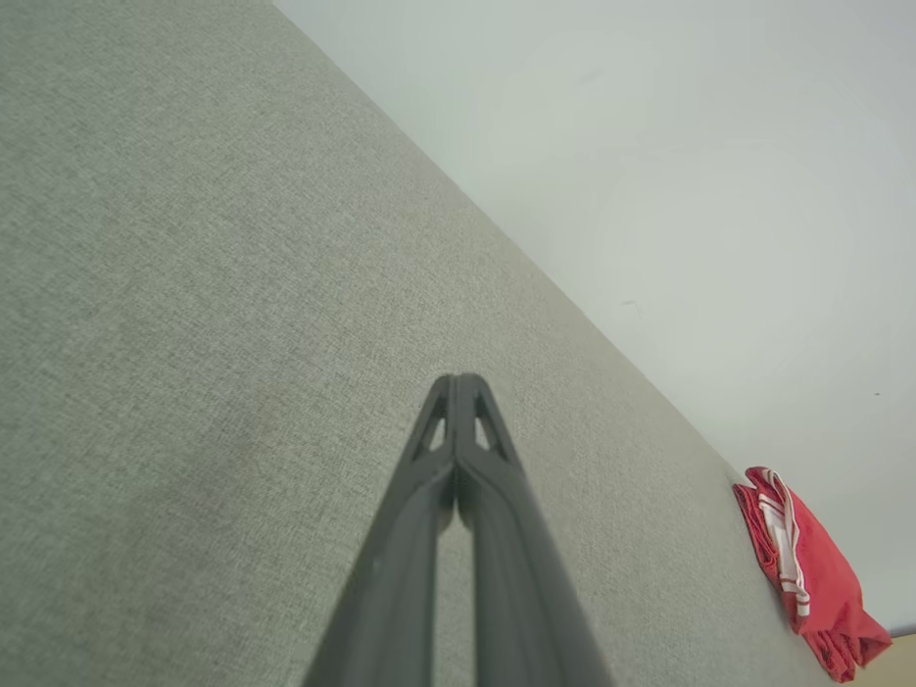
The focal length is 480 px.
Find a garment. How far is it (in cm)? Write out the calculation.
Location: (801, 562)
Opposite edges: (749, 470), (859, 664)
Apparent size = √((859 - 749)² + (664 - 470)²) = 223 px
True size ≈ 22.3 cm
Depth = focal length · true size / apparent size = 480 · 22.3 / 223 = 48.0 cm
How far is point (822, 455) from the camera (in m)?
0.781
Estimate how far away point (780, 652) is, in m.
0.388
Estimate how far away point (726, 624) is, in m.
0.332
